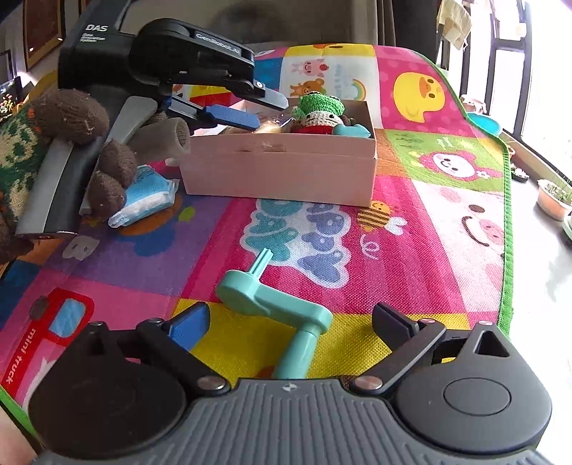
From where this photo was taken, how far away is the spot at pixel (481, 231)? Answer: Around 219 mm.
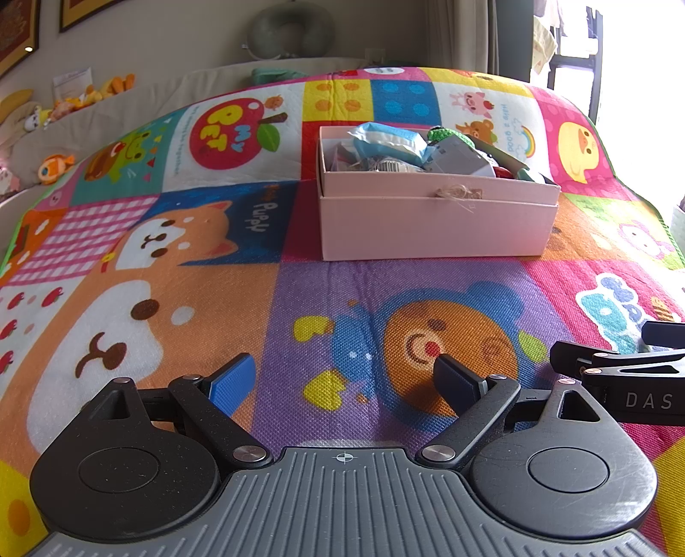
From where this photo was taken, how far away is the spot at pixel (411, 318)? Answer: Around 190 mm.
